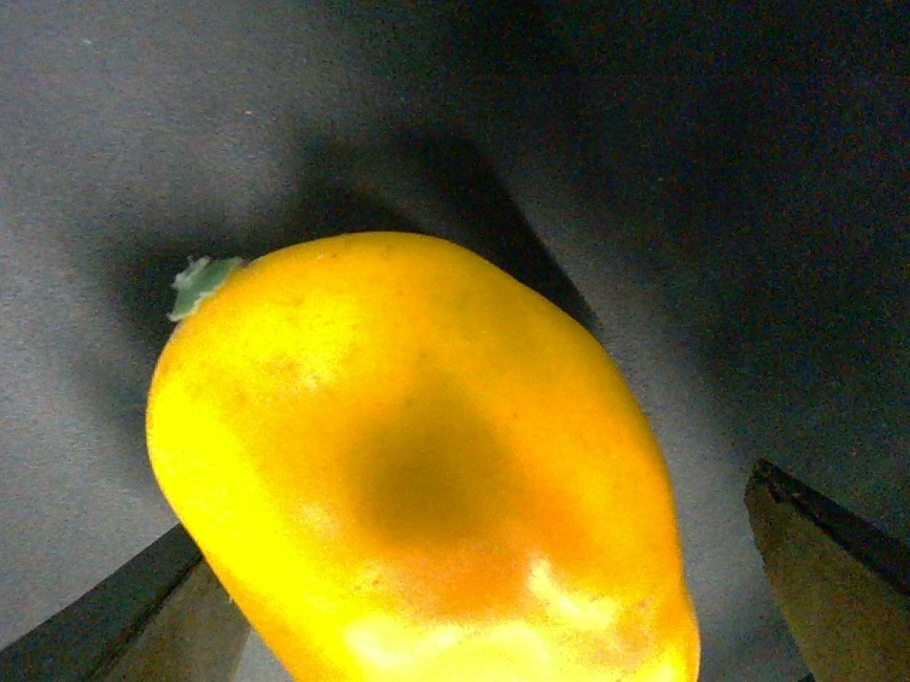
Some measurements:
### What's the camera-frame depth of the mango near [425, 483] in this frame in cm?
6.7 cm

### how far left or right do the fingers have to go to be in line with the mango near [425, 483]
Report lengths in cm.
1.1 cm left

